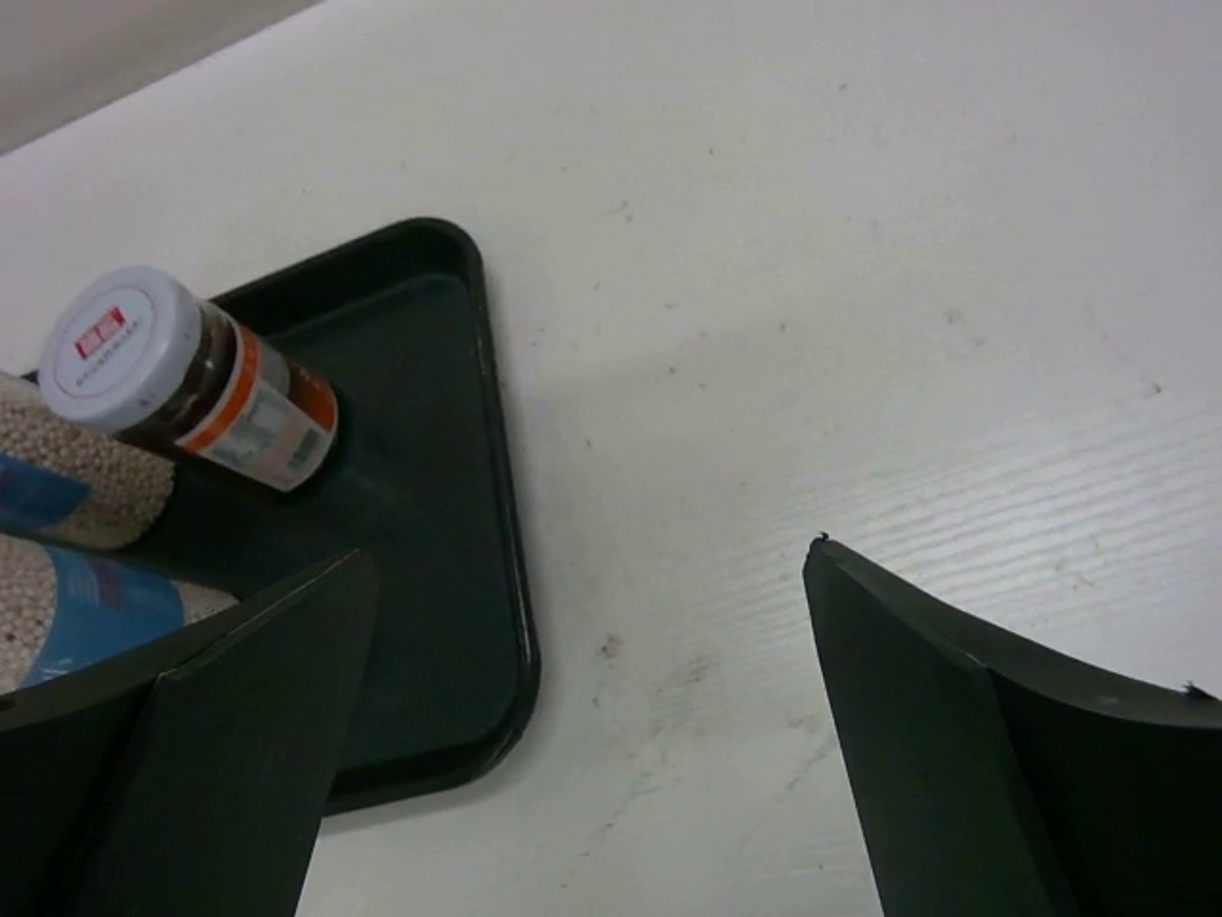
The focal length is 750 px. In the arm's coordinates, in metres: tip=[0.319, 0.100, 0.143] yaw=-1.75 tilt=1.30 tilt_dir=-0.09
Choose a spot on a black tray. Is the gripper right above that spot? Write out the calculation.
Black tray: pixel (384, 314)
Where the gripper would land: (718, 657)
Offset right in the picture ~ -0.146 m
Offset up in the picture ~ 0.168 m
Picture right, in the arm's axes = (cos(yaw), sin(yaw)) = (cos(-1.75), sin(-1.75)) = (-0.178, -0.984)
Picture up, in the arm's axes = (-sin(yaw), cos(yaw)) = (0.984, -0.178)
Move = offset right * picture right + offset up * picture up = -0.146 * (-0.178, -0.984) + 0.168 * (0.984, -0.178) = (0.191, 0.114) m
Target = tip + move = (0.319, 0.100) + (0.191, 0.114) = (0.510, 0.214) m
Distance to move = sqrt(0.191**2 + 0.114**2) = 0.222 m
Lined up (within 0.02 m)? 0.222 >= 0.02, so no
